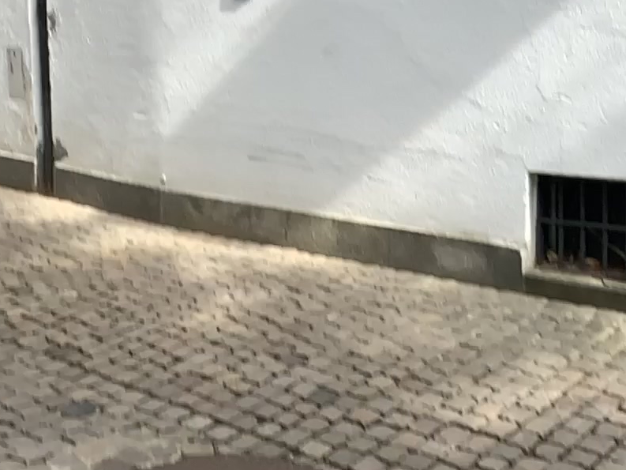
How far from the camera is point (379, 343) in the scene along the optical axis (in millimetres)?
5007

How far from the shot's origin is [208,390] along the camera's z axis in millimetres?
4618

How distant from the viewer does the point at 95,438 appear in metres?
4.20

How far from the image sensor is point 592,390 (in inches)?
175
